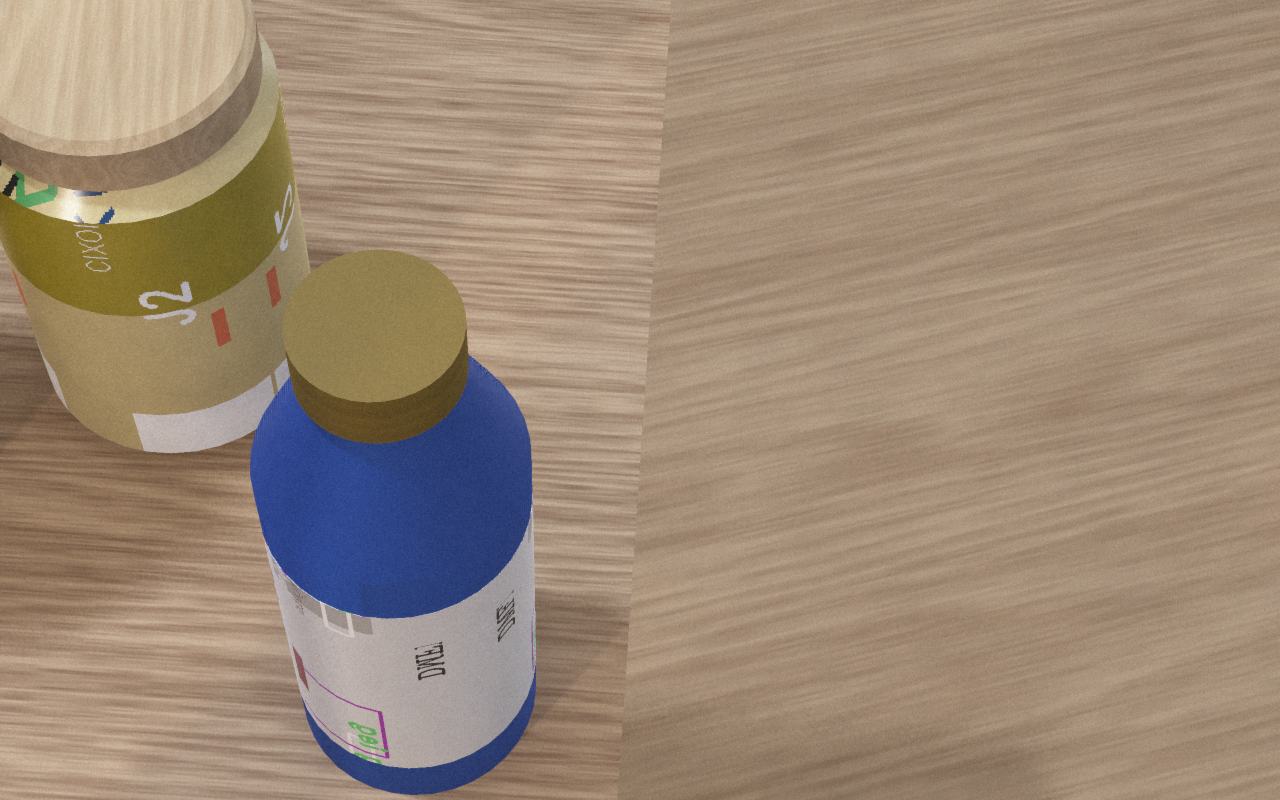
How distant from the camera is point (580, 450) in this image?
51.7cm

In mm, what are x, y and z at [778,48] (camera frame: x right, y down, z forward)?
(96, -244, 1547)

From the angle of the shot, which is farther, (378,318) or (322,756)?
(322,756)

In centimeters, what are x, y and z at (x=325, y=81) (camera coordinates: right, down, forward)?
(-8.1, -8.2, 57.2)

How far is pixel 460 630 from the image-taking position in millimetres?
411

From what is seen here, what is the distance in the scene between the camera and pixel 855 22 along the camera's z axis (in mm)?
1562

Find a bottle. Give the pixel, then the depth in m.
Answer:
(399,527), 0.381 m

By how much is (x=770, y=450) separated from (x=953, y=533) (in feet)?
0.40

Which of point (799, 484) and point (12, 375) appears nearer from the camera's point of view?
point (12, 375)

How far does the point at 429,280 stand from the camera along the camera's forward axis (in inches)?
14.52

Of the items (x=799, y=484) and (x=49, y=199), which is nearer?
(x=49, y=199)

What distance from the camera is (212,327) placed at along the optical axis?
47.0 centimetres

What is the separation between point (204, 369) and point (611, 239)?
0.12 metres

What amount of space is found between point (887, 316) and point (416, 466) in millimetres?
1077

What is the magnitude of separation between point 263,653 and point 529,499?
0.11 m

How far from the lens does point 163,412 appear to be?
19.34 inches

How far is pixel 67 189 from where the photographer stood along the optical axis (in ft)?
1.41

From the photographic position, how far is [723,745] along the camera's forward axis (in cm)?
127.3
